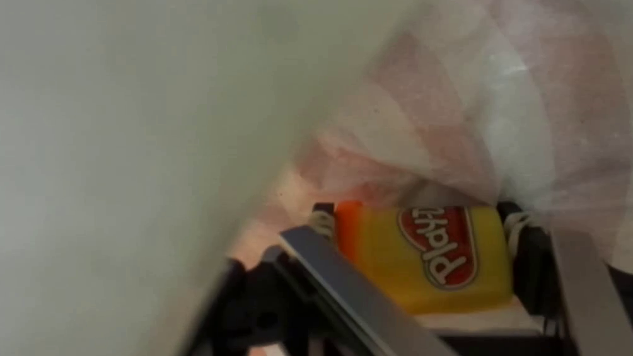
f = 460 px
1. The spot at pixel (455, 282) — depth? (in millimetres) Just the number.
132
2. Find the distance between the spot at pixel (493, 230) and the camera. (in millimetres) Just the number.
138
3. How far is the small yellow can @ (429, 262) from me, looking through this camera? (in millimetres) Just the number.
135
